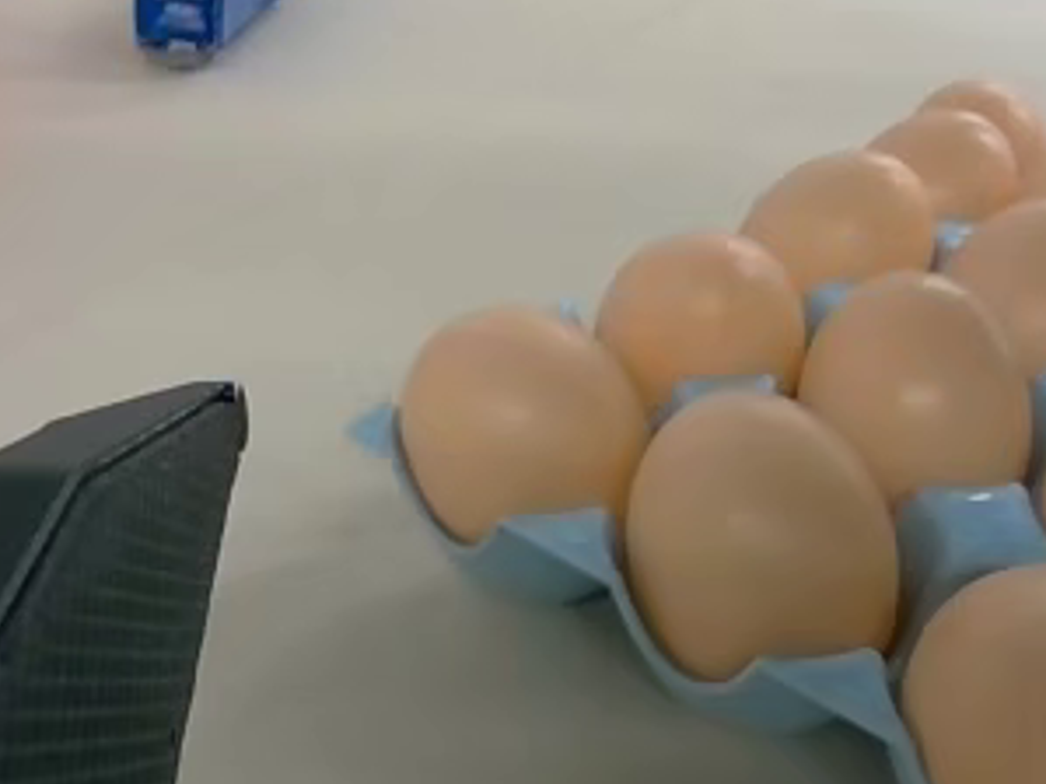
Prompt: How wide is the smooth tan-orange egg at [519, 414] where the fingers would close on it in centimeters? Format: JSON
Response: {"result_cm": 3.5}

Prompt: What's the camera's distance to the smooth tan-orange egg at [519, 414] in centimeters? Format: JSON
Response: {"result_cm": 20.0}

